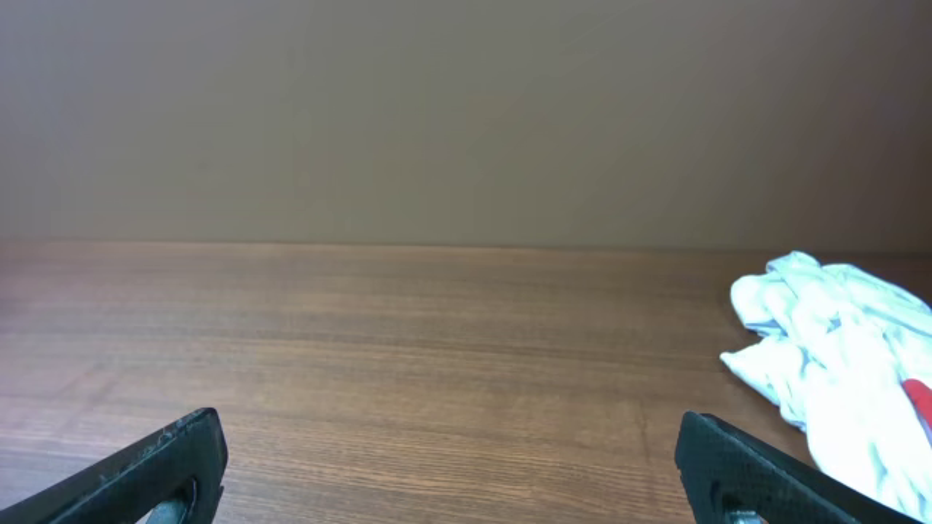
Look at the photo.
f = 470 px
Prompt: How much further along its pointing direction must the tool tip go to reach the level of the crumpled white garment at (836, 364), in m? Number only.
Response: 0.141

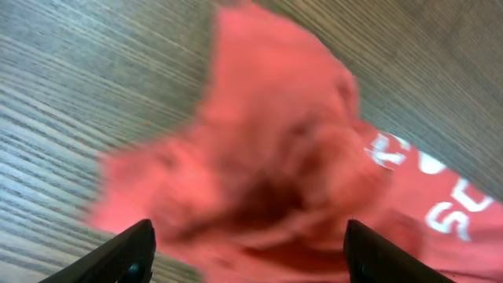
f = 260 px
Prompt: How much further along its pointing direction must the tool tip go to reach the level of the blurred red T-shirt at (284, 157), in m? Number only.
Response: 0.088

